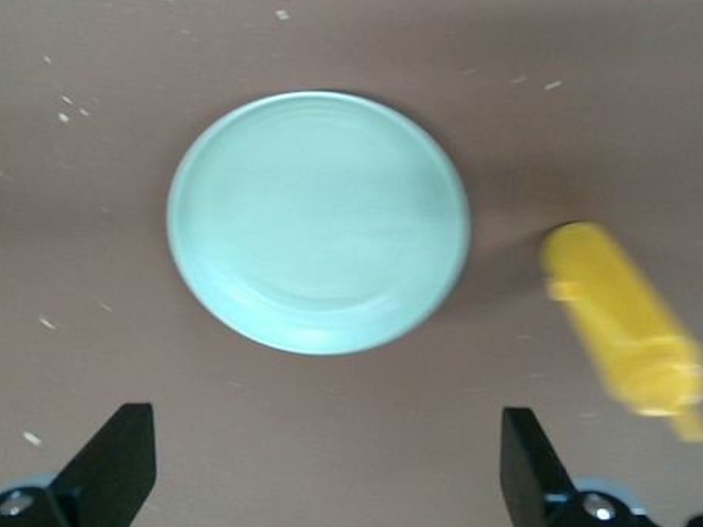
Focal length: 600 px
Is the yellow squeeze bottle to the left or right of the mint-green plate @ (320, 209) in the image? Right.
Is the mint-green plate @ (320, 209) less than 100 millimetres in width? No.
What vertical direction in the picture is the mint-green plate @ (320, 209) from the yellow squeeze bottle, up or down? Up.
